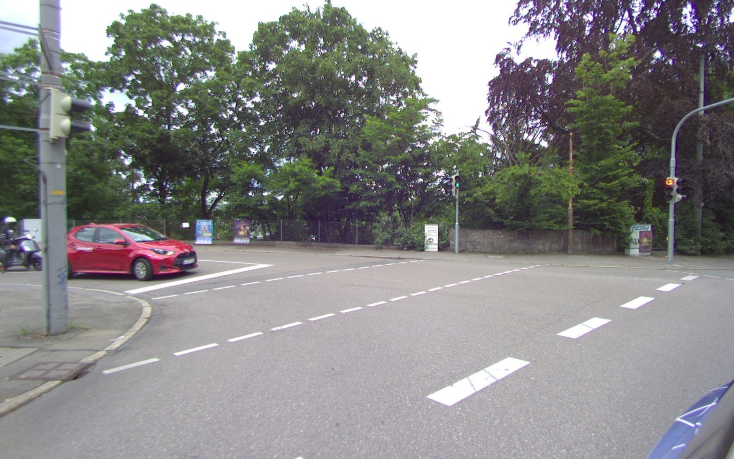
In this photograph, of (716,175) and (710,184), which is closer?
(716,175)

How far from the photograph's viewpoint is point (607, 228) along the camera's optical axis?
1806 cm

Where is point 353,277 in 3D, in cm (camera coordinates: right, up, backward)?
(-35, -123, -1070)

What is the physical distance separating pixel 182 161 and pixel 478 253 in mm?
16340

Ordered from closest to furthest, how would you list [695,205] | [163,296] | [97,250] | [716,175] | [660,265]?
[163,296] → [97,250] → [660,265] → [716,175] → [695,205]

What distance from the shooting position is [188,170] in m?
22.3

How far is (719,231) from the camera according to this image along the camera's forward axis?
62.2 ft

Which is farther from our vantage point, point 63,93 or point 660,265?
point 660,265

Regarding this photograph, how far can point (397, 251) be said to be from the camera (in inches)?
700

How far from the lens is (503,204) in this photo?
722 inches

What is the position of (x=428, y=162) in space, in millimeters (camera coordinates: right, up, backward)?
(2918, 3065, -18974)

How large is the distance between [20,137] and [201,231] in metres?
11.8

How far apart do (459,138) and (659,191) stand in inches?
506

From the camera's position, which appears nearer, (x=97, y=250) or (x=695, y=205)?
(x=97, y=250)

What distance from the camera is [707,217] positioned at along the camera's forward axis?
19.2 meters

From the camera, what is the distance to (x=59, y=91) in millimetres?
5106

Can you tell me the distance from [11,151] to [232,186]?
11.7 metres

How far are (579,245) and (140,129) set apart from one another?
71.0 ft

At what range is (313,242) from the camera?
19.8 meters

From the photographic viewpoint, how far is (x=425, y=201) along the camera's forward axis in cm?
1961

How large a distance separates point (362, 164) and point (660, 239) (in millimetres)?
14487

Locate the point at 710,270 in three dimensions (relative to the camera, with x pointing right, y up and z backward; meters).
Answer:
(11.34, -1.30, -13.33)

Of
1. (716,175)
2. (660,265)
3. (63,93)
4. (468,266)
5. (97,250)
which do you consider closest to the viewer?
(63,93)
